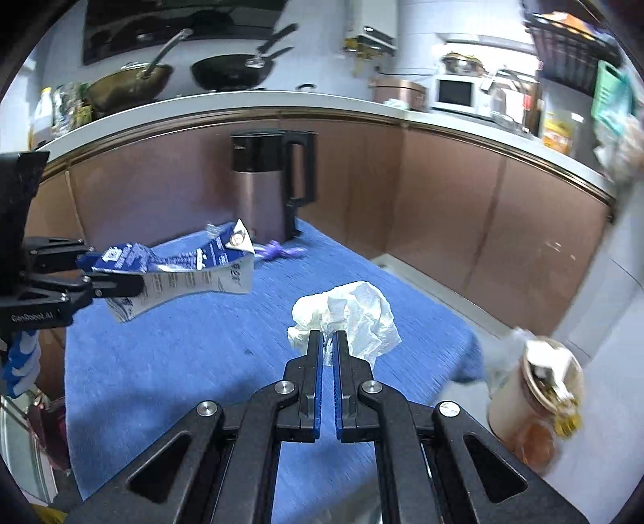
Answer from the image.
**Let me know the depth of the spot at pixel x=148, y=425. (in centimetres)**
18.4

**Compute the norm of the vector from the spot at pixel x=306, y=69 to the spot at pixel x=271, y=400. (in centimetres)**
145.3

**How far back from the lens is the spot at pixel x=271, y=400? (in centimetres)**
7.0

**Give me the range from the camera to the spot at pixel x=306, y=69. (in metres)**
0.984

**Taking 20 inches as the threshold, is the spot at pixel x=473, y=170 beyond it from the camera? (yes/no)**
Yes

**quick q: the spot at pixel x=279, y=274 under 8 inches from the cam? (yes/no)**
No

